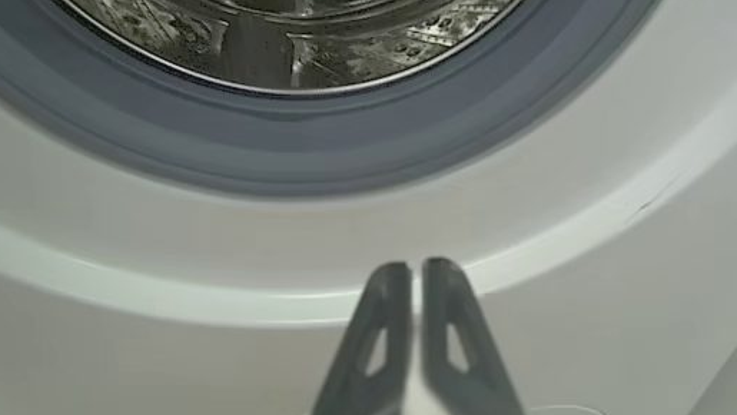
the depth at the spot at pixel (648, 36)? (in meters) 0.317 meters
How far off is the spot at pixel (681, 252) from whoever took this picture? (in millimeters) 378 millimeters
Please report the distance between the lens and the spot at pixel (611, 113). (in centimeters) 34.3 centimeters
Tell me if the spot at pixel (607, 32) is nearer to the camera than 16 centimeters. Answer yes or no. no
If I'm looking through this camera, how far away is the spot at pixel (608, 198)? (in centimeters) 37.1 centimeters
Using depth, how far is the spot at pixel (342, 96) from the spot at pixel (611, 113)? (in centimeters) 14.7 centimeters
